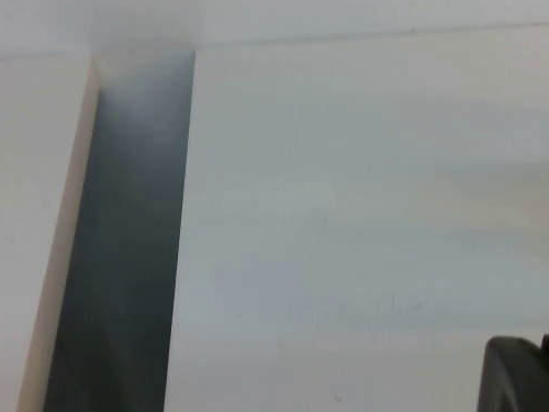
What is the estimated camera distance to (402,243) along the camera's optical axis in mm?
381

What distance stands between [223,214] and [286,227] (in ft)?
0.137

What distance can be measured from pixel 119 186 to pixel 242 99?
199 mm

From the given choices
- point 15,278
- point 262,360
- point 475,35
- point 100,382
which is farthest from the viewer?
point 100,382

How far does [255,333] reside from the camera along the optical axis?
1.096ft

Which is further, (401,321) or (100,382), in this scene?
(100,382)

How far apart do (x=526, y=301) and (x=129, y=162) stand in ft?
1.362

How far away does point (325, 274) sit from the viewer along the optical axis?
36.4cm

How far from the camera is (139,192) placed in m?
0.665

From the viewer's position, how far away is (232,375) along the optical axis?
1.033ft

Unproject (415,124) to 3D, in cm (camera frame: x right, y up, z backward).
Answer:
(10.1, 5.8, -47.8)

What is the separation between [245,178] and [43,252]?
0.134 m

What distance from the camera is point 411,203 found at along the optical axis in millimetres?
409

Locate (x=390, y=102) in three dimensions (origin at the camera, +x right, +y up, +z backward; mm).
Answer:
(88, 78, -504)

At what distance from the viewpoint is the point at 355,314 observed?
0.340m

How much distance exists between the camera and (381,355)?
319 millimetres

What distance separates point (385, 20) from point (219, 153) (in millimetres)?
213

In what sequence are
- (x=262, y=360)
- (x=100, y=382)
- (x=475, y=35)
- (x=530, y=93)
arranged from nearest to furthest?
(x=262, y=360), (x=530, y=93), (x=475, y=35), (x=100, y=382)

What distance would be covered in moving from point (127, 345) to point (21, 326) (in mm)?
459

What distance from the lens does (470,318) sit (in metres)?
0.335

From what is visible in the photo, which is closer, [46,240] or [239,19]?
[46,240]

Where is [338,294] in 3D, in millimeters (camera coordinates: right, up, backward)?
(34, -47, -352)
